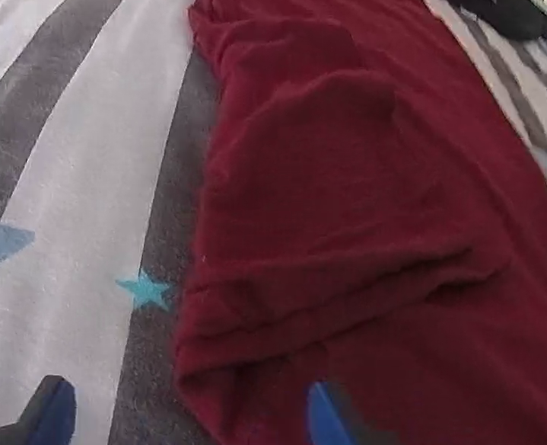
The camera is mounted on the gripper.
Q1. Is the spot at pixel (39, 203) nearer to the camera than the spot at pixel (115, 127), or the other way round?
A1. The spot at pixel (39, 203).

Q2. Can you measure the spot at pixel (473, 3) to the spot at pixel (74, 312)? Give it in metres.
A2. 0.687 m.

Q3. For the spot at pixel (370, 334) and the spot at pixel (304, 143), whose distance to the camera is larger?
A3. The spot at pixel (304, 143).

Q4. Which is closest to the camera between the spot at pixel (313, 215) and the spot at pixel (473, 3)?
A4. The spot at pixel (313, 215).

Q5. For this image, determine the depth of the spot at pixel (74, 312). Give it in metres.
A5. 0.152 m.

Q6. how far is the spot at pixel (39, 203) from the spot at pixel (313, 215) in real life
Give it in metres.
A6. 0.114 m.

